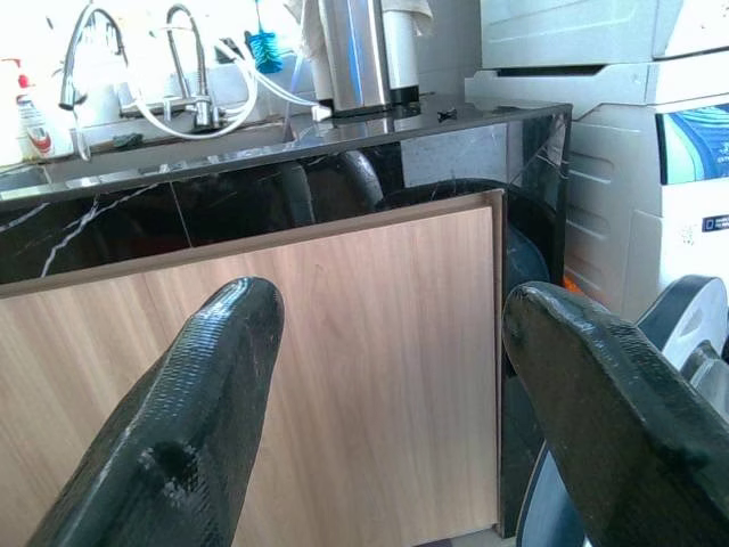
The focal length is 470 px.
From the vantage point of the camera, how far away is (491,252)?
25.43 inches

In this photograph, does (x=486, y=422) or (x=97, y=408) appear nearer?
(x=97, y=408)

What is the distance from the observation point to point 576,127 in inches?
24.68

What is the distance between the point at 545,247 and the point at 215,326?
63.6 centimetres

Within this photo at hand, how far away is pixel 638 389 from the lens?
0.203ft

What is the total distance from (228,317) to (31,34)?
111.3cm

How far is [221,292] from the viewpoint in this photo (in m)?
0.09

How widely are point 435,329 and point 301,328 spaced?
0.644ft

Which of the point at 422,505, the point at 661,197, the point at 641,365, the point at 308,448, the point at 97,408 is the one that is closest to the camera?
the point at 641,365

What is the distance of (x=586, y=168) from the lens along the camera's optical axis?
0.62m

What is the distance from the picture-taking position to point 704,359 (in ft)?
1.48

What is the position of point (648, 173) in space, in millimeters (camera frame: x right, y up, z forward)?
(319, 114, 523)

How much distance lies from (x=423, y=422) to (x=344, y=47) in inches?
25.32

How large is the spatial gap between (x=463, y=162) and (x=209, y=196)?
31.4cm

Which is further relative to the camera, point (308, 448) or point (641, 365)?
point (308, 448)

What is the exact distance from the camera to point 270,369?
9.9cm

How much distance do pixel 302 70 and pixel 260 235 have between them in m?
0.55

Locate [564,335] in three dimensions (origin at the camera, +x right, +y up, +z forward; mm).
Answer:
(33, -11, 77)

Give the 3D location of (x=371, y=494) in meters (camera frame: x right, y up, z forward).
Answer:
(0.002, -0.377, 0.782)

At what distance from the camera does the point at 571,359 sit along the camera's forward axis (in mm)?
75

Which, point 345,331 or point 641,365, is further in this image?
point 345,331

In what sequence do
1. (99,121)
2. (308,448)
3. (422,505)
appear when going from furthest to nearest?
(99,121) → (422,505) → (308,448)

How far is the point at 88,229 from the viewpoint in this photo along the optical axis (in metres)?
0.54
